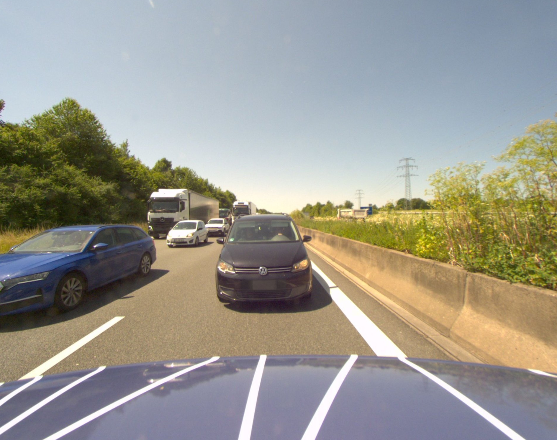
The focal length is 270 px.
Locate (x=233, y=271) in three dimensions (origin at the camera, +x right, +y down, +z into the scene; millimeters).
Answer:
(-758, 845, 4409)

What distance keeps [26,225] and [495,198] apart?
24.5 meters

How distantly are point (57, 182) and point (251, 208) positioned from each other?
2411cm

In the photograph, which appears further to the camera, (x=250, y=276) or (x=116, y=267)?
(x=116, y=267)

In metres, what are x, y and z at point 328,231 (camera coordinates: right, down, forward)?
(2.07, 0.46, 11.58)

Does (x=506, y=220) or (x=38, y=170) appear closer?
(x=506, y=220)

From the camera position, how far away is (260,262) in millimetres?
4618

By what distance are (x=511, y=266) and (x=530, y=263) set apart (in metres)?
0.20

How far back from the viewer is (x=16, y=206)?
56.7 ft

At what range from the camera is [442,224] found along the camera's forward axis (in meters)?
4.21

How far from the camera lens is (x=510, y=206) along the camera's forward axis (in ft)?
10.0

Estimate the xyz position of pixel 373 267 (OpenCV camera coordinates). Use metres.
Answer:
(2.16, 1.09, 6.31)

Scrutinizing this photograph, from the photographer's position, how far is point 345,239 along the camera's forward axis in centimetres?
941

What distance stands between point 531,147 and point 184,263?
32.1ft

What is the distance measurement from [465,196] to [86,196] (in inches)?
1151

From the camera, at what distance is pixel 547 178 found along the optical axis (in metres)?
2.79

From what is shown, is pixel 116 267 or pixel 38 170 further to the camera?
pixel 38 170

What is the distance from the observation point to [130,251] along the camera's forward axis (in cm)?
642

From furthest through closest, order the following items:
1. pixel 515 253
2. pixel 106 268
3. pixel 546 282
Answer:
pixel 106 268, pixel 515 253, pixel 546 282

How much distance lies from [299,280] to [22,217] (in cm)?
2220

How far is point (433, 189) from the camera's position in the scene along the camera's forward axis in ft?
14.1

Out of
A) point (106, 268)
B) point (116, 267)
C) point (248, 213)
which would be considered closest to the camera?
point (106, 268)

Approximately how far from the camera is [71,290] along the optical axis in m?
4.45
